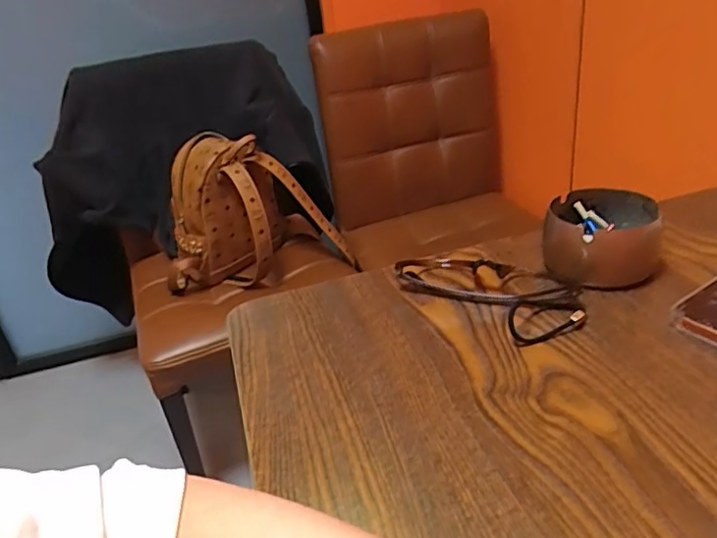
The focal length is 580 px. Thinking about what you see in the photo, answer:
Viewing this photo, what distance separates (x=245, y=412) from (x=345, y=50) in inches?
39.25

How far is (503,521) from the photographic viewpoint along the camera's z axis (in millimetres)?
280

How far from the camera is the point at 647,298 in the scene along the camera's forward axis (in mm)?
431

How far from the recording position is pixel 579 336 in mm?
398

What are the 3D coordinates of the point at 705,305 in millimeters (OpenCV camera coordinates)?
(240, 25, 397)

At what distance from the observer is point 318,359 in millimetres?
409

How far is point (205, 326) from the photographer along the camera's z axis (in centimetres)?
111.8

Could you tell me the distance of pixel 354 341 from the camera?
42.1 centimetres

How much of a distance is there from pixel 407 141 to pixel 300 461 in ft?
3.51

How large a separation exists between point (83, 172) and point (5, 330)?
0.85m

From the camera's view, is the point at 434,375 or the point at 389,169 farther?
the point at 389,169

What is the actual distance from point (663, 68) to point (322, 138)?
0.78m

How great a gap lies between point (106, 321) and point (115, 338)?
0.198 ft

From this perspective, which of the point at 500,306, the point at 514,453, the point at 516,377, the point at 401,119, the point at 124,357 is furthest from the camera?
the point at 124,357

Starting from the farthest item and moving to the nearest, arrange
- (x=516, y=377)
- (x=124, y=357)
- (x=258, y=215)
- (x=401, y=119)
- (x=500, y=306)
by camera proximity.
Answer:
(x=124, y=357) > (x=401, y=119) > (x=258, y=215) > (x=500, y=306) > (x=516, y=377)

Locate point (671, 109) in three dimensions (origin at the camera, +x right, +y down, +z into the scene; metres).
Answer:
(0.732, -0.374, 1.346)

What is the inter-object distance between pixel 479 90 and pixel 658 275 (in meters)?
0.94

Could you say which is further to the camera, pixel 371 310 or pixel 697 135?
pixel 697 135

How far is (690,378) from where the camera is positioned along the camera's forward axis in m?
0.35

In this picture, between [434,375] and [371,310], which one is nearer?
[434,375]

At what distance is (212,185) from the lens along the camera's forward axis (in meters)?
1.08

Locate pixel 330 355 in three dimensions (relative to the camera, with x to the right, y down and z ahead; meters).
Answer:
(-0.020, 0.062, 0.412)

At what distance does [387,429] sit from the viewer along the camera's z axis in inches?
13.52
